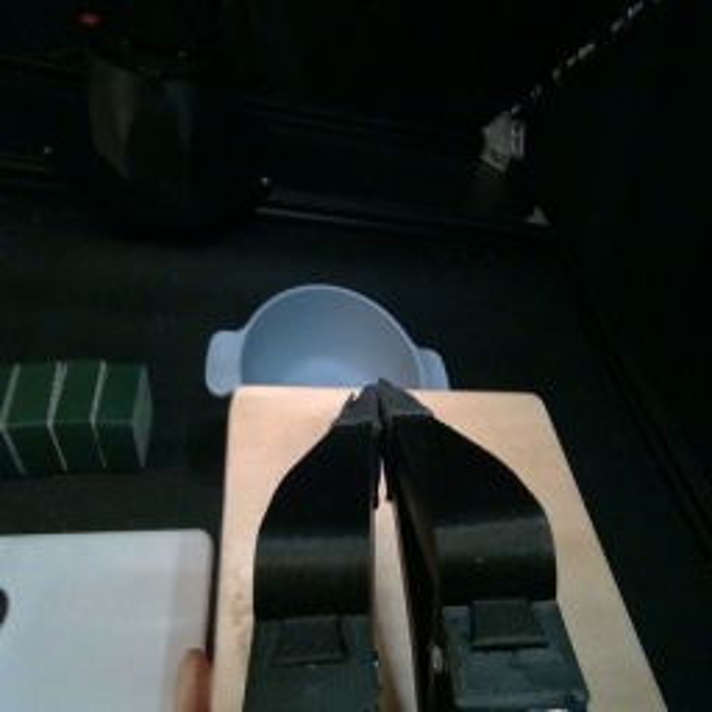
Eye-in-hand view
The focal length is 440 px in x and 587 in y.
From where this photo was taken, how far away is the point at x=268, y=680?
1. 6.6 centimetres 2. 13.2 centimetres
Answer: 1
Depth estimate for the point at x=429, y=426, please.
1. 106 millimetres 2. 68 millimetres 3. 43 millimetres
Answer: 1
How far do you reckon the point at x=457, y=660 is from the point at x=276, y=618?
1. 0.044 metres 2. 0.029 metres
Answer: 2
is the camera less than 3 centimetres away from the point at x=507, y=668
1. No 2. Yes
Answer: 1
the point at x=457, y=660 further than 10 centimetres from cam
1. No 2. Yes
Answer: 1
